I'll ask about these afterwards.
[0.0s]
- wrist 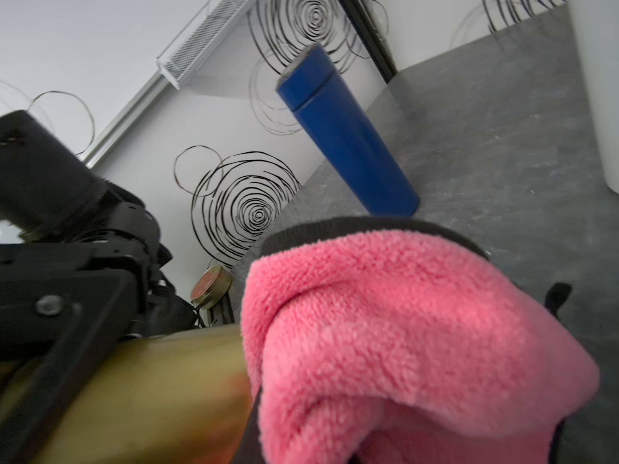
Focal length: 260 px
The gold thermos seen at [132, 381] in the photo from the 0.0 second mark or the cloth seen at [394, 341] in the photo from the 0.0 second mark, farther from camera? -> the gold thermos
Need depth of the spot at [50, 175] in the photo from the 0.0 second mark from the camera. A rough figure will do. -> ~158 mm
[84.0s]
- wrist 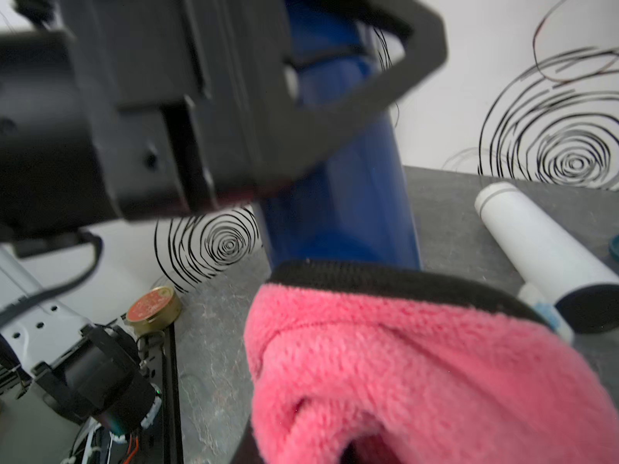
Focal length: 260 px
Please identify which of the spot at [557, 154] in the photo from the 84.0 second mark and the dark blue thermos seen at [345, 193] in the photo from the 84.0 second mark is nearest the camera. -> the dark blue thermos seen at [345, 193] in the photo from the 84.0 second mark
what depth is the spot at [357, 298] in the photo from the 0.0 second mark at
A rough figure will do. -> ~66 mm
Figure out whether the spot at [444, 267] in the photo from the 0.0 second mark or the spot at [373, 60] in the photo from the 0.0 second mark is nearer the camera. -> the spot at [444, 267] in the photo from the 0.0 second mark
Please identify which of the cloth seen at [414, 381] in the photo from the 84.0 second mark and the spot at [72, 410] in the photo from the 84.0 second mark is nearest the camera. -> the cloth seen at [414, 381] in the photo from the 84.0 second mark
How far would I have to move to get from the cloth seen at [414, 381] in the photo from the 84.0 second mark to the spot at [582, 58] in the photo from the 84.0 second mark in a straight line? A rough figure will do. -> ~623 mm
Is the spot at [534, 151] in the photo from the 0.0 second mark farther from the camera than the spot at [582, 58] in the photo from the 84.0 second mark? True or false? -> false
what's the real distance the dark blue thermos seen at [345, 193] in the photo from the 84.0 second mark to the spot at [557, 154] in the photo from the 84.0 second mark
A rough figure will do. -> ~629 mm
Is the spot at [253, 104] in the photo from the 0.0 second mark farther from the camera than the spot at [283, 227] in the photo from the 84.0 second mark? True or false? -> true
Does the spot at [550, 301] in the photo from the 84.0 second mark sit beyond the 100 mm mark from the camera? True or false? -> true
